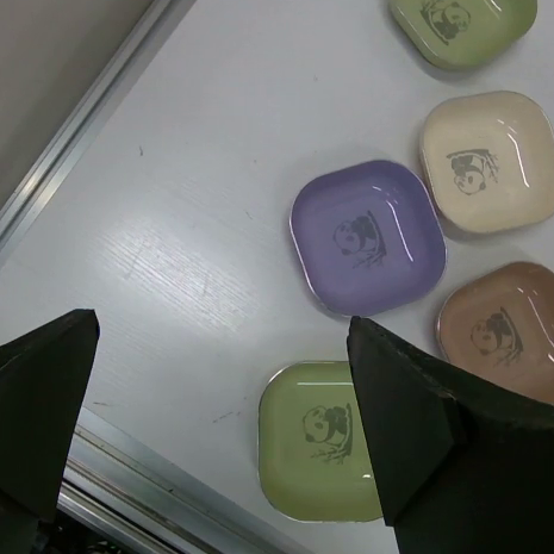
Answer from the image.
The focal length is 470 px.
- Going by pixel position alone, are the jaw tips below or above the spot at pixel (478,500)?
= above
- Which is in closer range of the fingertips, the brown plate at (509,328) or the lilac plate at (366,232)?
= lilac plate
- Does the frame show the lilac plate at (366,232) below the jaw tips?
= no
